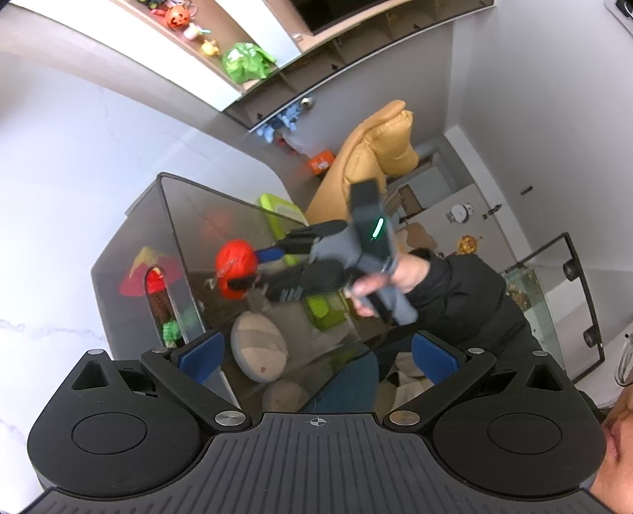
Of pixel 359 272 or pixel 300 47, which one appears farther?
pixel 300 47

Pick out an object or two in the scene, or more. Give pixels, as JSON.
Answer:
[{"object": "smoky clear bin", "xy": [131, 253]}]

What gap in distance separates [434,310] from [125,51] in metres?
2.12

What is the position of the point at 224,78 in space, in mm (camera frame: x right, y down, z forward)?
(-661, -1441, 1895)

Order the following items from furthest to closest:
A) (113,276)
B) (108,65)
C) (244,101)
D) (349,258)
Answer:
(244,101) → (108,65) → (349,258) → (113,276)

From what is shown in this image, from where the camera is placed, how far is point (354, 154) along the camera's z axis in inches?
55.89

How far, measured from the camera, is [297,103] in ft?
8.78

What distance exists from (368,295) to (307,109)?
3.02 metres

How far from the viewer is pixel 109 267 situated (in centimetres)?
24.2

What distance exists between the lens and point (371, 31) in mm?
2003

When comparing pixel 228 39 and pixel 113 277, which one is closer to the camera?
pixel 113 277

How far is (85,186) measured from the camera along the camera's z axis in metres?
0.36

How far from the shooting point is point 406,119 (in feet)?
4.37

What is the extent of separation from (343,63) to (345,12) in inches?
23.76

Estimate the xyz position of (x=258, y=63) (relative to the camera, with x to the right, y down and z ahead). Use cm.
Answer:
(-39.4, -156.0, 189.7)

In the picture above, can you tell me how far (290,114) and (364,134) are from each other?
1642 millimetres

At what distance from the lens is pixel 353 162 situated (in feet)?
4.62

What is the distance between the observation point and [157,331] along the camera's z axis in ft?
0.68
